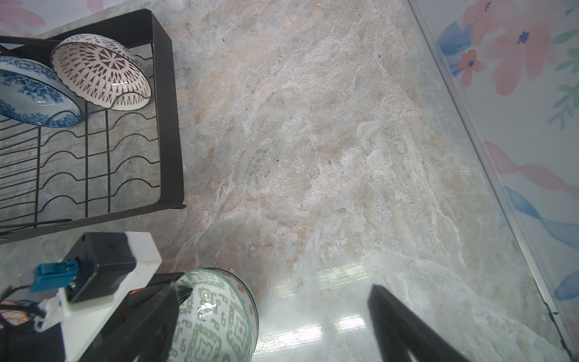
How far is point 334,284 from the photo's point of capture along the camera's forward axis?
10.82 inches

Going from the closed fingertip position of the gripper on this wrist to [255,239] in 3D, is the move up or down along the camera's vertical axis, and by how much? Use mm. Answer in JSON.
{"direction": "down", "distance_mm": 30}

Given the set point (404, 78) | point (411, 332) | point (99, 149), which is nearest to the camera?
point (411, 332)

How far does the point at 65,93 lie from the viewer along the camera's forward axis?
30.3 cm

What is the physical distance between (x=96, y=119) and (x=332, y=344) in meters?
0.51

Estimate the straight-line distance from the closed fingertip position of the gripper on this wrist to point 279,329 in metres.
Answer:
0.23

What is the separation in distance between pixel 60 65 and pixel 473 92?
0.61m

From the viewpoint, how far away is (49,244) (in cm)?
33.6

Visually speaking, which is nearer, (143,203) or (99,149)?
(143,203)

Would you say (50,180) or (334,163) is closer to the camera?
(334,163)

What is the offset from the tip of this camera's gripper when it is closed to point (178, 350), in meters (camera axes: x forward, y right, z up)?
(0.066, -0.075, -0.076)

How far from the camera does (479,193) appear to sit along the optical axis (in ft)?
0.89

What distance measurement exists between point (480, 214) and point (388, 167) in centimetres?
12.6

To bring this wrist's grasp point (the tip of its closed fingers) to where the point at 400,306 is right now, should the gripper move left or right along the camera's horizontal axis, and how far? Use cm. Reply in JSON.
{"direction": "right", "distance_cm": 5.0}

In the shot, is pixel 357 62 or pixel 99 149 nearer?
pixel 357 62

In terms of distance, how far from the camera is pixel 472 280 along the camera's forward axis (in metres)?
0.26

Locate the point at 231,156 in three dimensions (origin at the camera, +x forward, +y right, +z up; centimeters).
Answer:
(32.5, -6.9, 3.6)

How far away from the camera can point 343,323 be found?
26.5 cm

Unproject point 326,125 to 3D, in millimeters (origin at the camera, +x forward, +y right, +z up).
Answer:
(314, 81, 80)

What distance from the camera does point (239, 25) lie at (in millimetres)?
366

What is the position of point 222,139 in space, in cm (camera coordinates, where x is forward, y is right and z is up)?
(33.1, -8.5, 6.3)

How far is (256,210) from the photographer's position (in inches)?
12.00

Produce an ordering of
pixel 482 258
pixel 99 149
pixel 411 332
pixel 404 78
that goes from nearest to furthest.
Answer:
pixel 411 332
pixel 482 258
pixel 404 78
pixel 99 149

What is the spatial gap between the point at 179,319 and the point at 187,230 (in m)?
0.16

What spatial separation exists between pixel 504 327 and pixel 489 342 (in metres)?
0.03

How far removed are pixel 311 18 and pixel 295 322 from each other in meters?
0.45

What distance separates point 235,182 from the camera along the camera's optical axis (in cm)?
31.6
